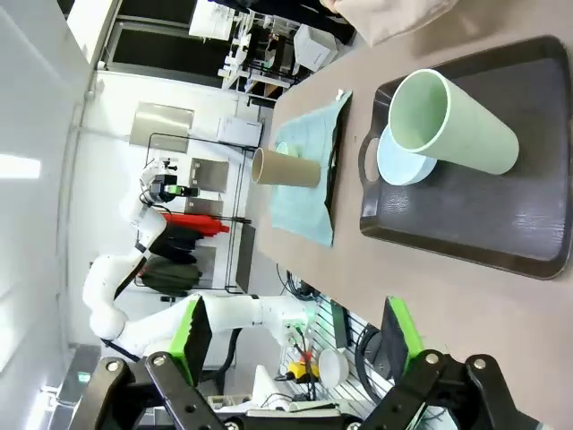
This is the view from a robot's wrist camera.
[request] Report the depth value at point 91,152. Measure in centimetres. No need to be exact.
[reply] 341 centimetres
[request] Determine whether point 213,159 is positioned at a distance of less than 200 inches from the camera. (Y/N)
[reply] Y
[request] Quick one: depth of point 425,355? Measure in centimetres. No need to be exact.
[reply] 10 centimetres
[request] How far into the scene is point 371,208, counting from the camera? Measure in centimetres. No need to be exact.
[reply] 59 centimetres
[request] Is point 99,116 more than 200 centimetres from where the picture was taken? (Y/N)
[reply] Y
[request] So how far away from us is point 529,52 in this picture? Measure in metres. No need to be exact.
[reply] 0.29 metres
